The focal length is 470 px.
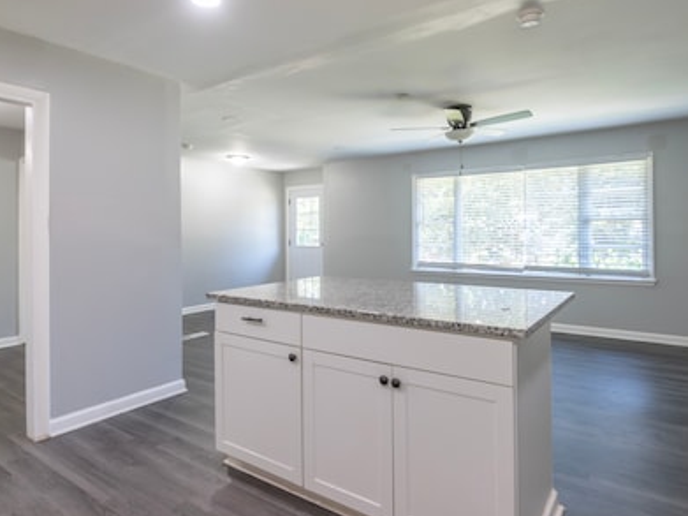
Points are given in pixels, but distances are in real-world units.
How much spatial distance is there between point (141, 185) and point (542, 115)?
3.71 metres

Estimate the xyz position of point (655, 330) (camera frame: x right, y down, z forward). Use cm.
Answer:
(333, 75, 507)

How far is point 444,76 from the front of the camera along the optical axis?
3.38 metres

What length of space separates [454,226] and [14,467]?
5306mm

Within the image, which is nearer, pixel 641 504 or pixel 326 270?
pixel 641 504

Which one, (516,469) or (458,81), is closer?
(516,469)

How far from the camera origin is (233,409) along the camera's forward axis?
2.45 m

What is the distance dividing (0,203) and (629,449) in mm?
5891

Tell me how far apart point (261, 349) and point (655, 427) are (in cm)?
253

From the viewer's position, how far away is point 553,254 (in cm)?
562

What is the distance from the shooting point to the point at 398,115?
4.52 meters

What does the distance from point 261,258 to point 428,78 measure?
18.1ft

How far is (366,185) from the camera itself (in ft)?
23.7

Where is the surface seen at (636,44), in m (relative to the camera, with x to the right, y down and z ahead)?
(1.80, -1.32, 2.81)

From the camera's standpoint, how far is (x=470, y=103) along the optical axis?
410 cm

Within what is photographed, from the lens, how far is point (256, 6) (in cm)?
232

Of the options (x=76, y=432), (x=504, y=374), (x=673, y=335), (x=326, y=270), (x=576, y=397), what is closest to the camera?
(x=504, y=374)

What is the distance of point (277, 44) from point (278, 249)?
6081 millimetres

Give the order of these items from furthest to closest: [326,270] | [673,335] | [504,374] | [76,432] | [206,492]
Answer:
[326,270], [673,335], [76,432], [206,492], [504,374]

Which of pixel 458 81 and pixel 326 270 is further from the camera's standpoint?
pixel 326 270

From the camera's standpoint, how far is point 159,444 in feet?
9.31

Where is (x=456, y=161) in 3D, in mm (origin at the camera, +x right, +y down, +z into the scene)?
(1538, -1344, 6339)

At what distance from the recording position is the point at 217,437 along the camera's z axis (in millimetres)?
2508
